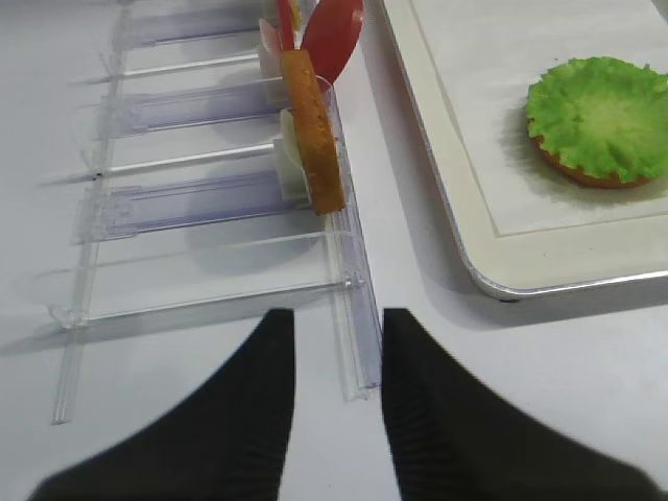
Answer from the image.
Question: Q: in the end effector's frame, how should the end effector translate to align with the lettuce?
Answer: Go 20.2 centimetres to the right and 0.7 centimetres up.

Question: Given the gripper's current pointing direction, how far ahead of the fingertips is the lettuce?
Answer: 29.2 centimetres forward.

